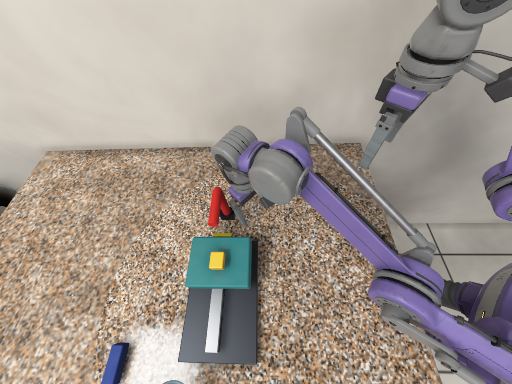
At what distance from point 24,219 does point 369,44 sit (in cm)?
109.2

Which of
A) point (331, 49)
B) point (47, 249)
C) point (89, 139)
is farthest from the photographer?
point (89, 139)

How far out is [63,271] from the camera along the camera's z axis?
20.84 inches

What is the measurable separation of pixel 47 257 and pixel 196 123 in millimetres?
580

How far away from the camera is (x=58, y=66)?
1.579 ft

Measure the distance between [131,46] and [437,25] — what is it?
1.821 ft

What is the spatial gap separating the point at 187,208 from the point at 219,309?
0.302 metres

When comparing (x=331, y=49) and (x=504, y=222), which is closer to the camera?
(x=331, y=49)

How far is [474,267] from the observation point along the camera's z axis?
1251 mm

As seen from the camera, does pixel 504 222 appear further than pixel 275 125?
Yes

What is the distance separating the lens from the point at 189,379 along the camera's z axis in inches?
16.02

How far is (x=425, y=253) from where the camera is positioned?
1.071ft

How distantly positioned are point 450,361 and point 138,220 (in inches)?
28.69

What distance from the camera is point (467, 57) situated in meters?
0.231

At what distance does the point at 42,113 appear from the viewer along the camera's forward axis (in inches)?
23.81

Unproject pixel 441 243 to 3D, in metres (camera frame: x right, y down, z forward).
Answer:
(1.283, 0.356, 1.334)

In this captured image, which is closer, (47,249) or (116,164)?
(47,249)

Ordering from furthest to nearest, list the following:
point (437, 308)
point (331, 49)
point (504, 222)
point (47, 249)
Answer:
point (504, 222)
point (47, 249)
point (331, 49)
point (437, 308)

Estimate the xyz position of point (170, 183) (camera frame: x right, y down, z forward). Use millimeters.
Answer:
(-290, -29, 654)

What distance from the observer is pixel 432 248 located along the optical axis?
0.323 m

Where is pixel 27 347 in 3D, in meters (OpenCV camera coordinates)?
(-0.531, 0.362, 0.449)

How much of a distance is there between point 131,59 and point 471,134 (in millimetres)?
1062

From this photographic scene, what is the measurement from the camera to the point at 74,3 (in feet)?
1.240
